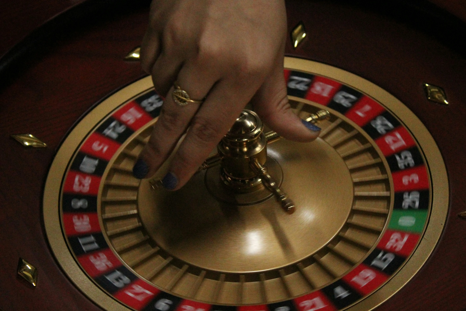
Find the distance between the point at column 310, row 48 and the camera. Report lengths in centimeters. Roughly is fine. Don't use digits.
=> seventy-six centimetres
How far does the brass turret knob at column 243, row 153 lie from the point of view of this shot? Report lengths in centimeters. Roughly is fine. Don't use digits.
=> sixty-five centimetres
How far is the gold ring on finger at column 182, row 96 from me, looking through this camera? Report lengths in centimeters. Roughly is fine. Don't use digits.
=> fifty-seven centimetres
Find the distance between the brass turret knob at column 243, row 153 and the gold ring on finger at column 182, row 96. Report lengths in centimeters. Roughly is fine. Don't use digits.
=> ten centimetres
What's the 3D distance the metal rod on hub at column 273, row 186 to the point at column 318, row 225? Report lengths in centimeters. Roughly is fine. Don't use digits.
=> five centimetres
More than 30 centimetres between the camera and the metal rod on hub at column 273, row 186? Answer yes or no.
=> yes
